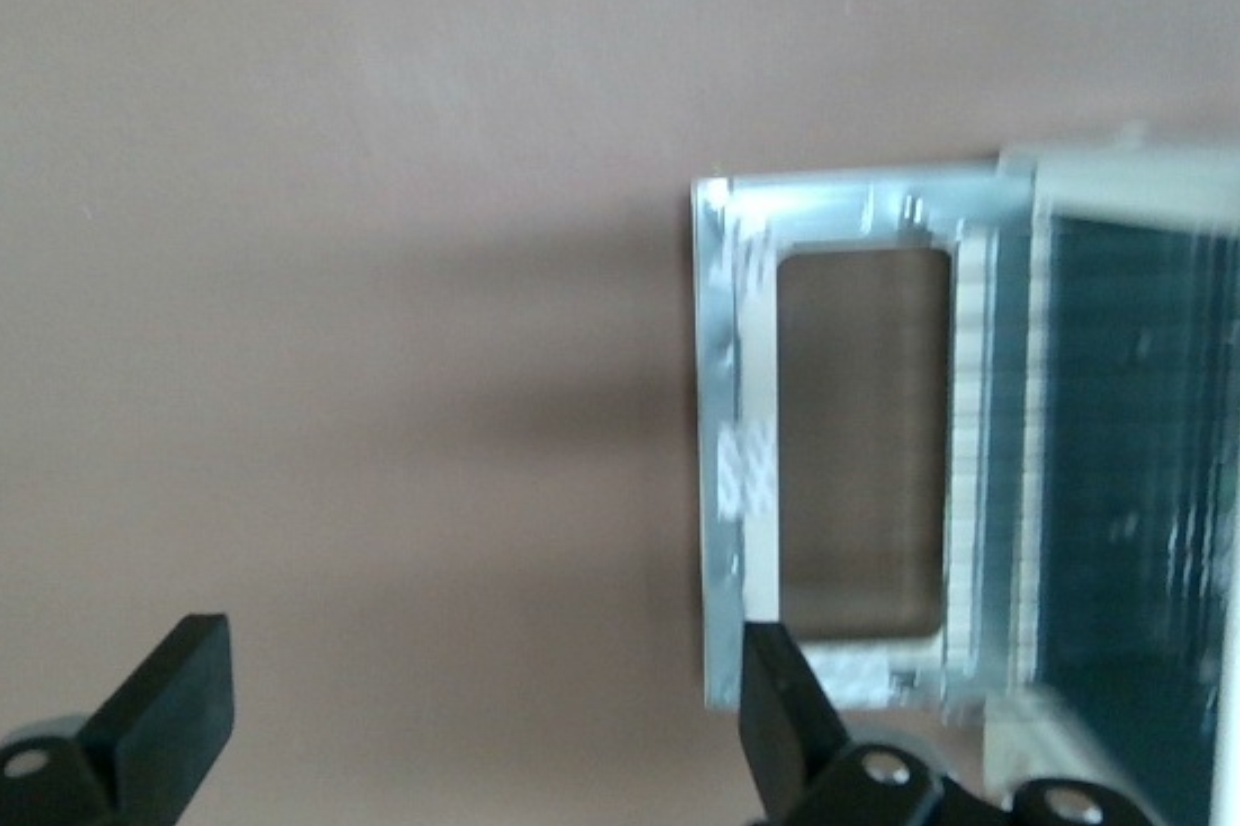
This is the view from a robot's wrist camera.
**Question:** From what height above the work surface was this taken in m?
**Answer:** 0.470 meters

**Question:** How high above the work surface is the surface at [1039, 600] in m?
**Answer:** 0.040 meters

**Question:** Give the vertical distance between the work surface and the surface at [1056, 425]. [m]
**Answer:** 0.040 meters

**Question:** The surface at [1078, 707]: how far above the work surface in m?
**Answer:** 0.071 meters

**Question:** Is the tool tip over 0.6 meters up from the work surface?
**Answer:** No

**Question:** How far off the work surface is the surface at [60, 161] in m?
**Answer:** 0.000 meters

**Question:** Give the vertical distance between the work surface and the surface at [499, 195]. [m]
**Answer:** 0.000 meters

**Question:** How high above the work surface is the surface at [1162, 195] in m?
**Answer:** 0.155 meters

